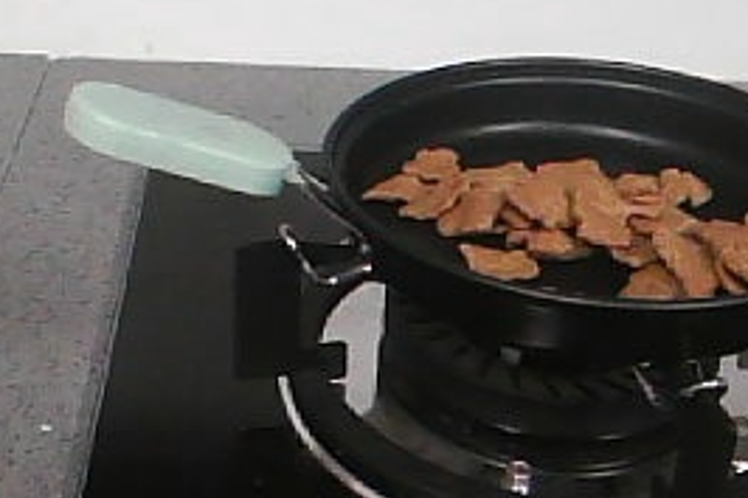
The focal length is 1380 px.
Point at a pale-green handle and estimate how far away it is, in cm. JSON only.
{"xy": [127, 122], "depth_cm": 36.8}
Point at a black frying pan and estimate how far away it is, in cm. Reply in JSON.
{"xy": [639, 119], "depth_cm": 48.8}
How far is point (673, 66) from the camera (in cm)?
70.4
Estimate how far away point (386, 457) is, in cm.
41.2
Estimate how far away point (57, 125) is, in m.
0.628
